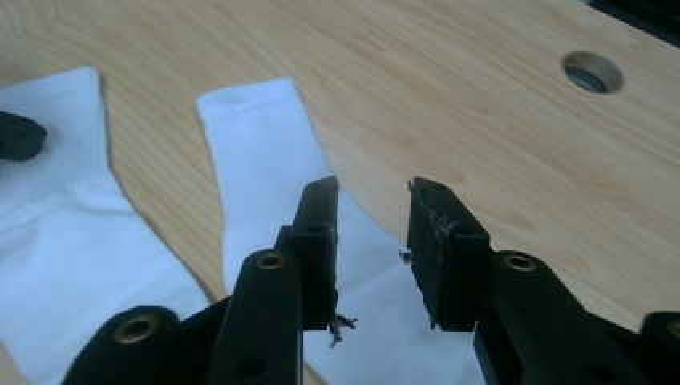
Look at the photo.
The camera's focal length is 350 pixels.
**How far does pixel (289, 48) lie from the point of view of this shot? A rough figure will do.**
28 cm

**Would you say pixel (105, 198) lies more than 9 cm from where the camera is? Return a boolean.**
true

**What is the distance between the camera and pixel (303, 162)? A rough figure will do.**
23 cm

